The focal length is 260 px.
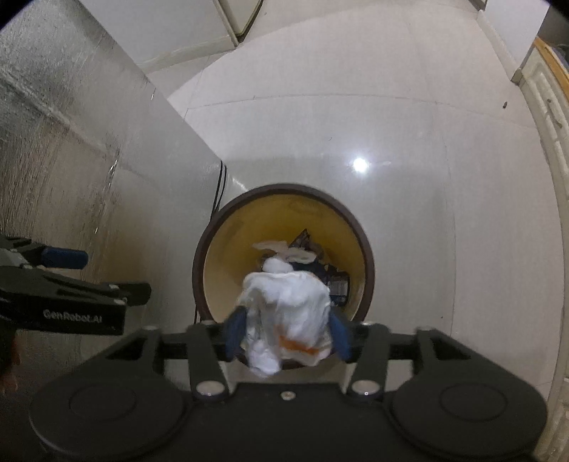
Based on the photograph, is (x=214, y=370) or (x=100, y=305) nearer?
(x=214, y=370)

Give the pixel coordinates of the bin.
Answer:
(356, 227)

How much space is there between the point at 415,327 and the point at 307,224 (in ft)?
1.095

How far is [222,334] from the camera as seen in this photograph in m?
0.093

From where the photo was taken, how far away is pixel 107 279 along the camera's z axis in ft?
1.021

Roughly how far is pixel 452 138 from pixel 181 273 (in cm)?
75.8

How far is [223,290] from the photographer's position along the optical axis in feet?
1.375

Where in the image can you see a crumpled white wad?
[288, 309]

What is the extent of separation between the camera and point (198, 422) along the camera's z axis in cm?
4.4

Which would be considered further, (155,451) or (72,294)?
(72,294)

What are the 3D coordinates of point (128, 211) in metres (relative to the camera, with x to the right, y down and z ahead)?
(-0.243, -0.053, 0.342)

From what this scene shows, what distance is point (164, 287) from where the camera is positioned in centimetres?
46.6

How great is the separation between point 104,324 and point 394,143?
27.14 inches

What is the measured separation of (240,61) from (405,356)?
3.316 ft

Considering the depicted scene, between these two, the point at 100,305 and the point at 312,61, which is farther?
the point at 312,61

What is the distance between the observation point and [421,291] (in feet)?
1.760

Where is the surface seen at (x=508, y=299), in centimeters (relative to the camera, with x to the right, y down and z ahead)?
(53.6, 13.1, 48.2)

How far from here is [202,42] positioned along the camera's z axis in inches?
29.37

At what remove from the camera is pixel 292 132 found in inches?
26.27
